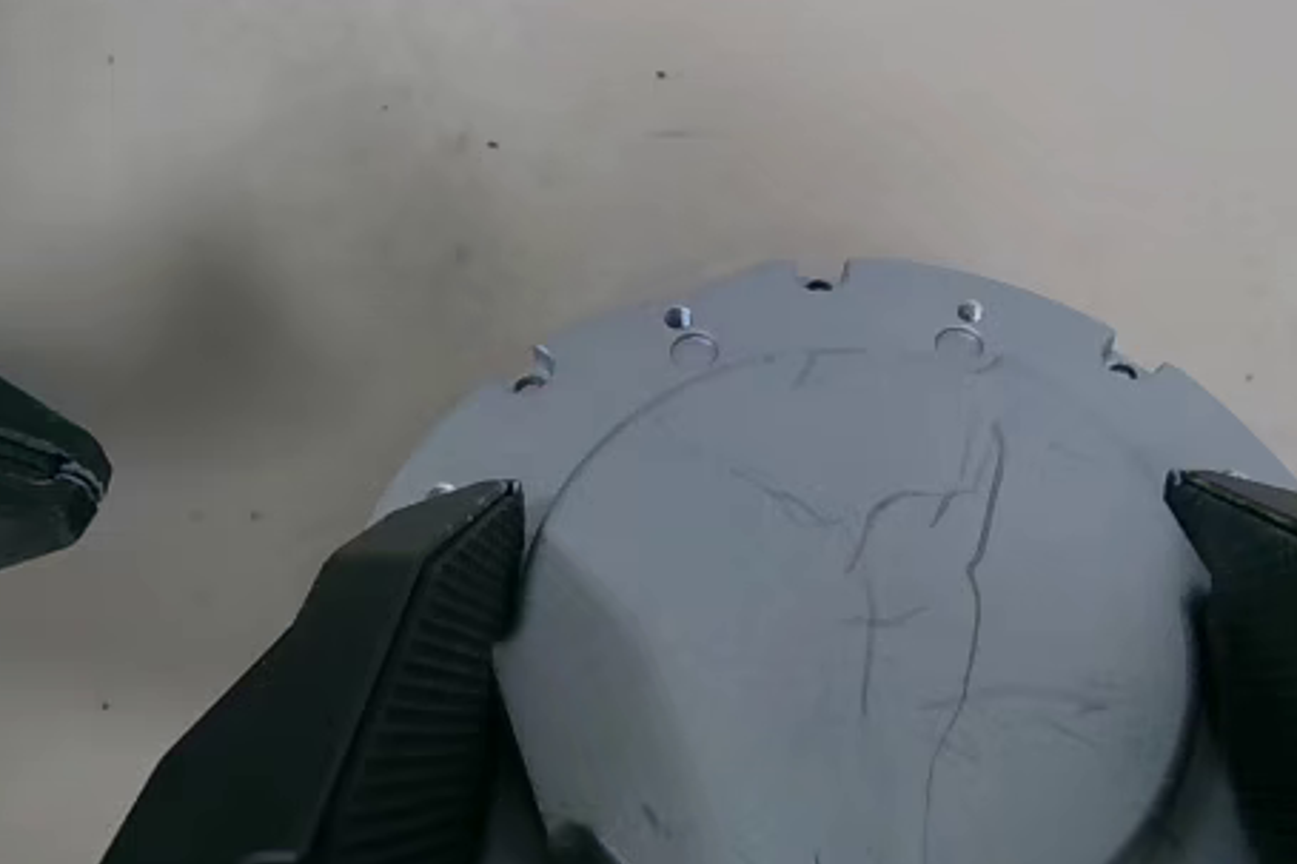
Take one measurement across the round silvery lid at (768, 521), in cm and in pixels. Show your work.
Real span ≈ 6.7 cm
Edge pixels: (556, 343), (1143, 837)
Apparent span = √((1143 − 556)² + (837 − 343)²) = 767 px
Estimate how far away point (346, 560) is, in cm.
7.7
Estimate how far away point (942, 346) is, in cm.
10.8
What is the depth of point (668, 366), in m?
0.11
